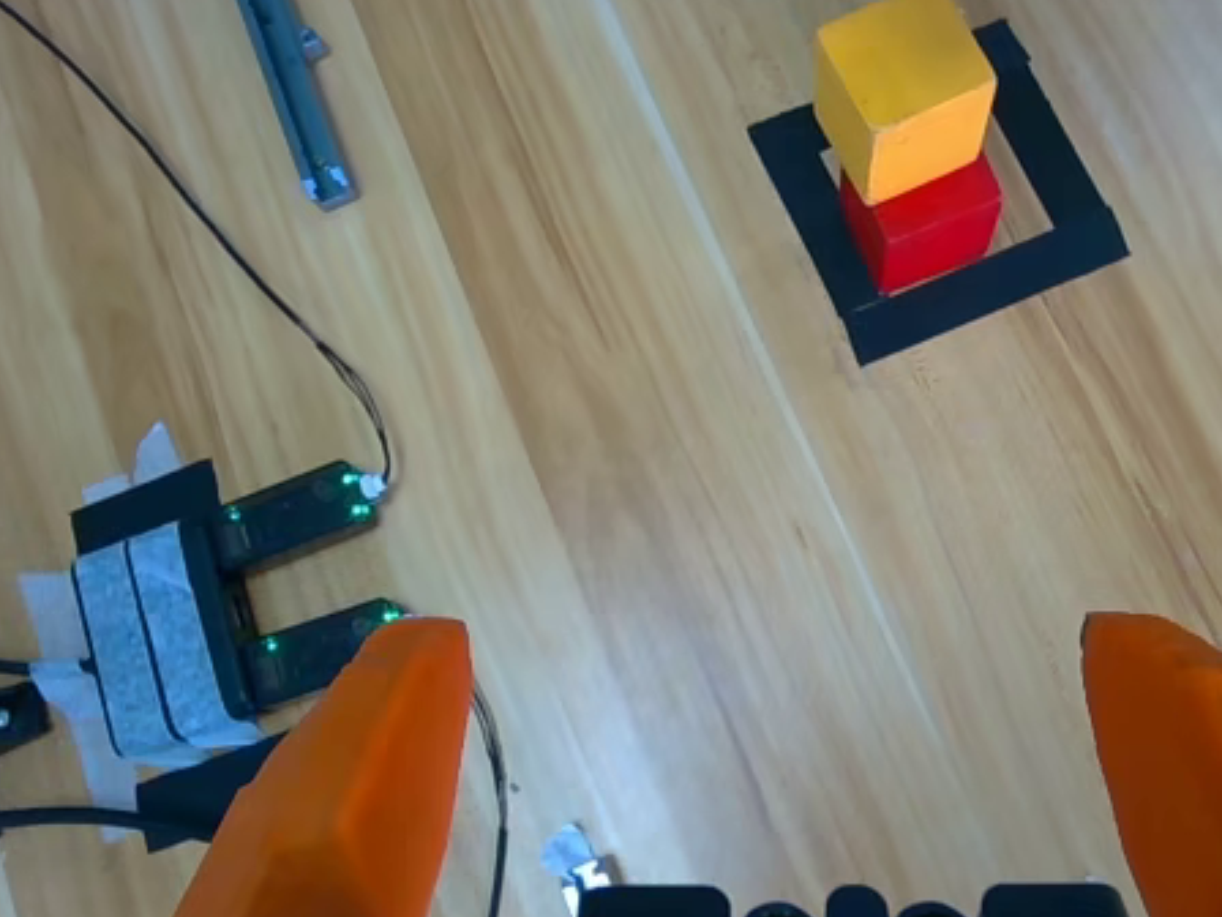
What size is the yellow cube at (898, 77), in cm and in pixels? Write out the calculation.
Actual span ~ 5.1 cm
Endpoints: (868, 8), (940, 173)
Span in pixels = sqrt((940 - 868)**2 + (173 - 8)**2) = 180 px
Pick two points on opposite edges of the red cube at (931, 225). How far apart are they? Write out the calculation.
Actual span ~ 4.8 cm
Endpoints: (854, 236), (1000, 216)
Span in pixels = sqrt((1000 - 854)**2 + (236 - 216)**2) = 147 px
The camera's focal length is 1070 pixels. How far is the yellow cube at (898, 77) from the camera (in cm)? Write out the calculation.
Distance = focal length * actual span / span in pixels = 1070 * 5.1 / 180 = 30.3 cm
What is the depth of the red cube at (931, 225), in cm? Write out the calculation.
Distance = focal length * actual span / span in pixels = 1070 * 4.8 / 147 = 34.9 cm
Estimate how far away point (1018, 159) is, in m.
0.380
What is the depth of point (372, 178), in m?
0.399
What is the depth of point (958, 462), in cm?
36.4
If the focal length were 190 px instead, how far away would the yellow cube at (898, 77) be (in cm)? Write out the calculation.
Distance = focal length * actual span / span in pixels = 190 * 5.1 / 180 = 5.4 cm
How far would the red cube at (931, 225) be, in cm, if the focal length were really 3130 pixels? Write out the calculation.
Distance = focal length * actual span / span in pixels = 3130 * 4.8 / 147 = 102.2 cm
